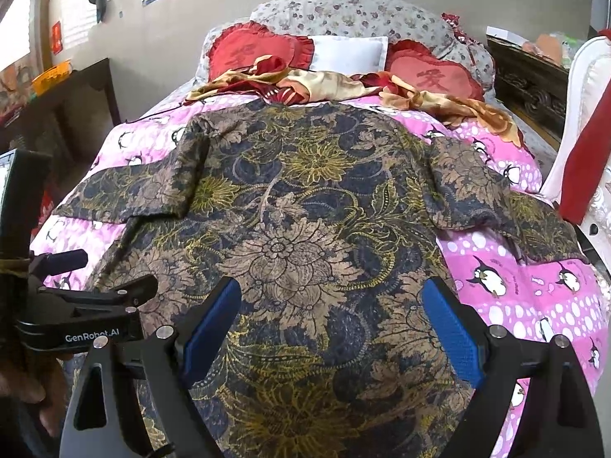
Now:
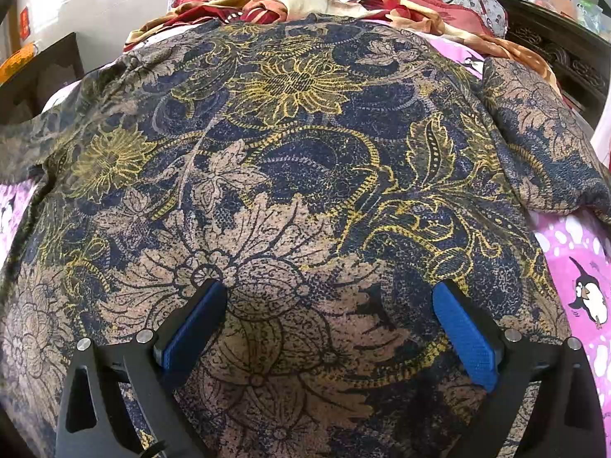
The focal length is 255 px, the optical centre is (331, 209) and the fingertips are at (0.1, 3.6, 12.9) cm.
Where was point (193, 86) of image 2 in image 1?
[256, 153]
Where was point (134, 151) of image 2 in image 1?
[224, 189]
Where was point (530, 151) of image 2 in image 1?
[444, 196]
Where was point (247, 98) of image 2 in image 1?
[292, 169]
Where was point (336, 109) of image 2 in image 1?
[339, 178]
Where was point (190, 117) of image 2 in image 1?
[258, 174]
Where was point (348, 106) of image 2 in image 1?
[345, 176]
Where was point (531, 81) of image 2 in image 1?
[458, 151]
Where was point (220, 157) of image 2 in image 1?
[282, 200]
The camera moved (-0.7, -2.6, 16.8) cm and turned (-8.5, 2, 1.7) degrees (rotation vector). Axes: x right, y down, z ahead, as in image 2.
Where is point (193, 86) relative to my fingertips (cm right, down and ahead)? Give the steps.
Same point in image 1: (256, 153)
Lens distortion: too large to triangulate
Depth: about 18.0 cm
Right of the camera: about -12.1 cm
Down from the camera: about -10.8 cm
Offset = (right, down, depth) - fingertips = (-12.1, -10.8, 18.0) - (0.1, 3.6, 12.9) = (-12.2, -14.4, 5.1) cm
Is that point where the fingertips would close? no
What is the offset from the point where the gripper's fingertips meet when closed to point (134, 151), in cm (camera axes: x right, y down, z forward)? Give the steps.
Same point in image 1: (224, 189)
Lens distortion: too large to triangulate
Depth: about 15.0 cm
Right of the camera: about -15.3 cm
Down from the camera: about -4.5 cm
Offset = (right, down, depth) - fingertips = (-15.3, -4.5, 15.0) - (0.1, 3.6, 12.9) = (-15.4, -8.1, 2.1) cm
Is that point where the fingertips would close? no
